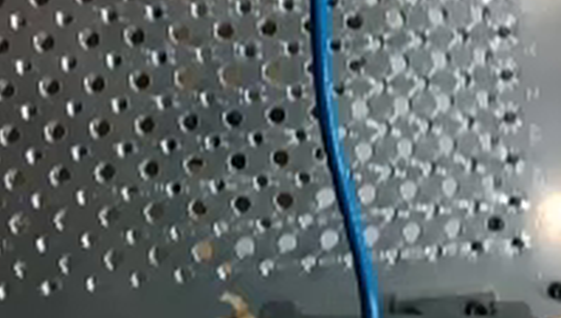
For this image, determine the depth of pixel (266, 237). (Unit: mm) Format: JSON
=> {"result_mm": 401}
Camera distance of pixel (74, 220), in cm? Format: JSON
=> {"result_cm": 40}
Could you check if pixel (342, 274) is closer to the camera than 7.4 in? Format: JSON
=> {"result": false}
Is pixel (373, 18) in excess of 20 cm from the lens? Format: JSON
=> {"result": true}
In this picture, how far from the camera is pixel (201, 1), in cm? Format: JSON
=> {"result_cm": 40}
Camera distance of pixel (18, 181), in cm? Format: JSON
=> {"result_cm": 41}
